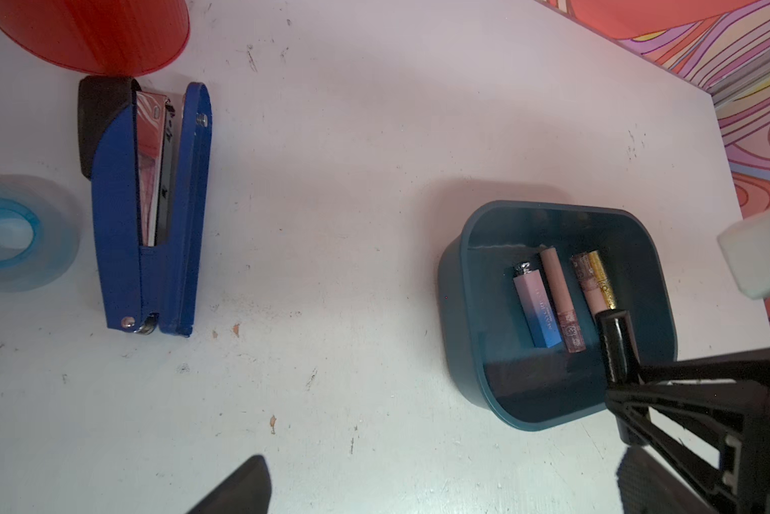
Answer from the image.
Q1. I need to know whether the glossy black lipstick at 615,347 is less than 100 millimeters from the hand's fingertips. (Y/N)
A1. N.

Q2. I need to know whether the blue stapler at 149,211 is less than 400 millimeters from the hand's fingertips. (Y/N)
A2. Y.

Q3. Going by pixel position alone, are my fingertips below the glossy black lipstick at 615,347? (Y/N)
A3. Y.

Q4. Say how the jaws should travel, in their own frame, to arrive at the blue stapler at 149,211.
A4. 164 millimeters left, 35 millimeters up, 130 millimeters forward.

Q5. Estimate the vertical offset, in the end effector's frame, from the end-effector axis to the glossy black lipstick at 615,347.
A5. 42 millimeters down.

